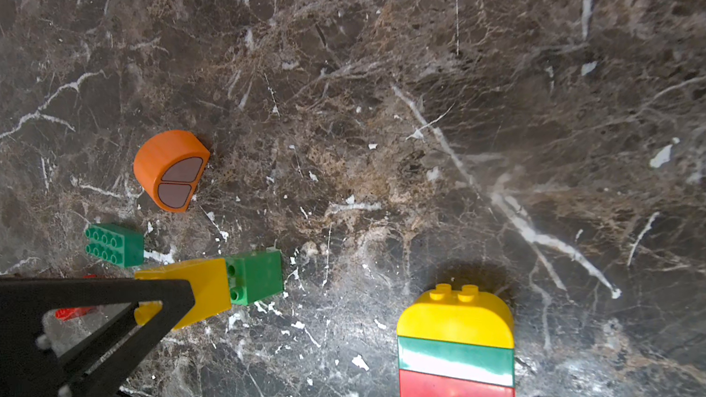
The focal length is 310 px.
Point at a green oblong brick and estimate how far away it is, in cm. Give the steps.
Position in the image: (478, 363)
Edge pixels: (398, 354), (513, 368)
Size in the image = √((513 − 398)² + (368 − 354)²) = 116 px
Physical size ≈ 6.2 cm
Distance = focal length × physical size ÷ size in the image = 310 × 6.2 ÷ 116 = 16.6 cm
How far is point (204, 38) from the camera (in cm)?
27.1
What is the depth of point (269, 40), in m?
0.243
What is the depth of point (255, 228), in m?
0.266
